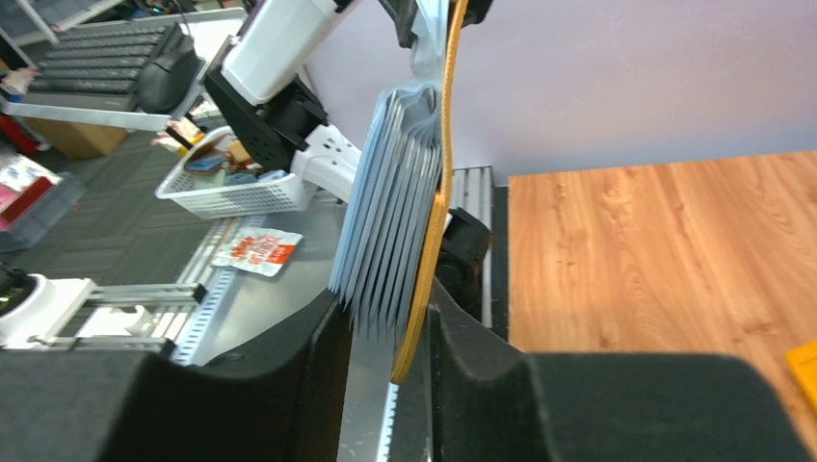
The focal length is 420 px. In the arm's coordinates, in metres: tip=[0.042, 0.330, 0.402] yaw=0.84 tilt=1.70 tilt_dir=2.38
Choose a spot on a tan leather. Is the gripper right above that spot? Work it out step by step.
Tan leather: pixel (433, 241)
Where the gripper would land: (388, 282)
Gap right in the picture: about 0.020 m
Gap up in the picture: about -0.014 m (measured parallel to the ground, though from here the point appears above the landing spot)
Picture right, in the arm's axes = (cos(yaw), sin(yaw)) = (cos(0.84), sin(0.84)) = (0.667, 0.745)
Picture up, in the arm's axes = (-sin(yaw), cos(yaw)) = (-0.745, 0.667)
Move = gap right * picture right + gap up * picture up = 0.020 * (0.667, 0.745) + (-0.014) * (-0.745, 0.667) = (0.024, 0.006) m
New position = tip + move = (0.042, 0.330) + (0.024, 0.006) = (0.066, 0.336) m
Length of the move = sqrt(0.024^2 + 0.006^2) = 0.025 m
Lined up (within 0.02 m)? 0.025 >= 0.02, so no
